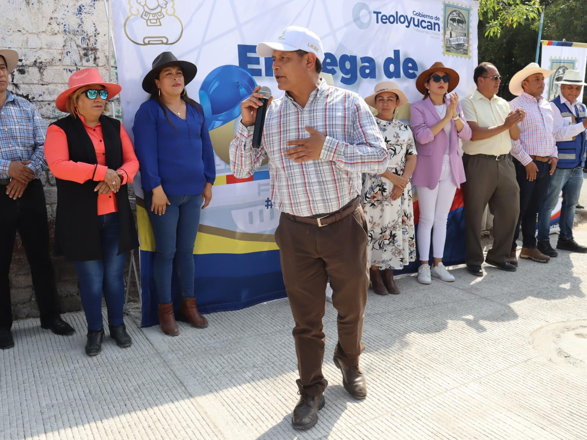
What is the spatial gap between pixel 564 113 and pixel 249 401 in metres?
4.73

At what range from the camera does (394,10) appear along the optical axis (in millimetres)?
4703

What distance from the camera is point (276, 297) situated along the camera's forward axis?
4.44m

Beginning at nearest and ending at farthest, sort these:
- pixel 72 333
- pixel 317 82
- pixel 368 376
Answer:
1. pixel 317 82
2. pixel 368 376
3. pixel 72 333

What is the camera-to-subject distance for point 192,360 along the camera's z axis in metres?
3.30

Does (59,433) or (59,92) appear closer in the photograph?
(59,433)

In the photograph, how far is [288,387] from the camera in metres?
2.97

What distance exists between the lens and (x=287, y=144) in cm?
235

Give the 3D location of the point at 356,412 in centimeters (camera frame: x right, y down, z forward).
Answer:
(34, 103, 269)

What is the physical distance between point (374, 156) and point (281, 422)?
145 centimetres

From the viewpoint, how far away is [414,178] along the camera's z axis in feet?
15.4

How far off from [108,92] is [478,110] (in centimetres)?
337

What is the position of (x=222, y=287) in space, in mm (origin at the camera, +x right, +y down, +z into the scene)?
(-584, 554, 4125)

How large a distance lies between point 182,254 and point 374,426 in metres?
1.90

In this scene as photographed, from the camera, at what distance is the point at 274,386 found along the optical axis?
9.77ft

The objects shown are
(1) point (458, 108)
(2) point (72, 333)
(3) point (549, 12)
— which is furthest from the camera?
(3) point (549, 12)

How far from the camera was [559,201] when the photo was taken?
6457 mm

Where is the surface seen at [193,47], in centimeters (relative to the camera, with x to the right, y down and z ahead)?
(-75, -129, 376)

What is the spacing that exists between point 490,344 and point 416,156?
6.08ft

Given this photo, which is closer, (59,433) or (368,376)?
(59,433)

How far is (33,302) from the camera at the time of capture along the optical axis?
4.02 metres

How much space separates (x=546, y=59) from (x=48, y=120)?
5.49 m

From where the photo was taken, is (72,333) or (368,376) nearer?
(368,376)
